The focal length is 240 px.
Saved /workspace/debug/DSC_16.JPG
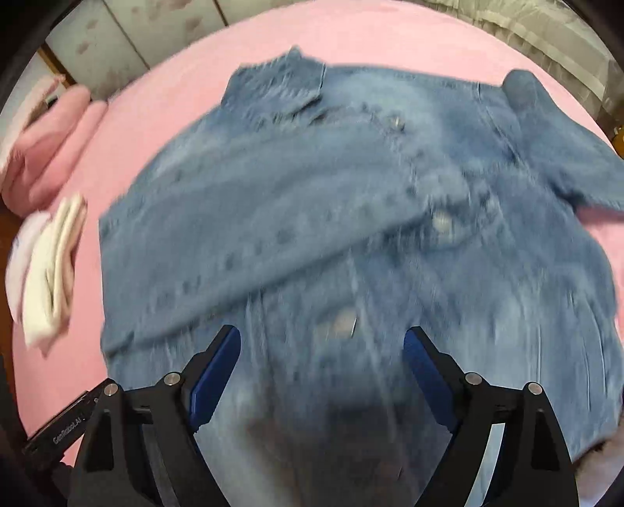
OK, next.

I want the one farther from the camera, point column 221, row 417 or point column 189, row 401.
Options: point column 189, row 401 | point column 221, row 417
point column 221, row 417
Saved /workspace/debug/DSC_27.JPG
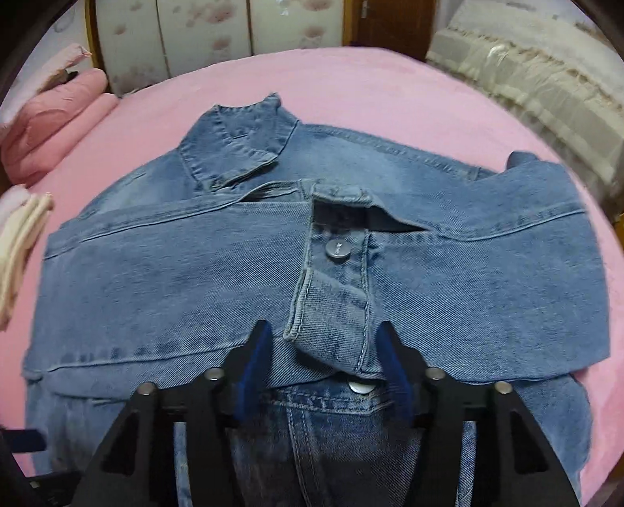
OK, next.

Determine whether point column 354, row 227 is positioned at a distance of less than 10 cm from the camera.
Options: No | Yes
No
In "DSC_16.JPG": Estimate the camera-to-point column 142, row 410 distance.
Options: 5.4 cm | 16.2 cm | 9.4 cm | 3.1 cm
5.4 cm
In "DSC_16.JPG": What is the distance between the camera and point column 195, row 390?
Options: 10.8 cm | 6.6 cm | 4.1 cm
6.6 cm
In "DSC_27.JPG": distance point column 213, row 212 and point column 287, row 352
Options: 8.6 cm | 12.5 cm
12.5 cm
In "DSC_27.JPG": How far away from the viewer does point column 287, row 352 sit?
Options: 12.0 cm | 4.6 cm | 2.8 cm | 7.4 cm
12.0 cm
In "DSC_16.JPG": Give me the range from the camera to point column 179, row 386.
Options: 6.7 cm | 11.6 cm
6.7 cm
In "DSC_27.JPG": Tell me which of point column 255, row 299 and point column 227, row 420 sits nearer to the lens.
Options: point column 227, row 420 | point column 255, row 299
point column 227, row 420
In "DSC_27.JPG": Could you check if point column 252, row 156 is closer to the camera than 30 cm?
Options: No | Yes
Yes
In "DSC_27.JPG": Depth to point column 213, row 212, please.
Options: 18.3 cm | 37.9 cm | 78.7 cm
18.3 cm
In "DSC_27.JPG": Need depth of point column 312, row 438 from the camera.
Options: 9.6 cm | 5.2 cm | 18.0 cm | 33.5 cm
9.6 cm
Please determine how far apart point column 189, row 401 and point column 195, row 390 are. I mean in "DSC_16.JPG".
0.5 cm
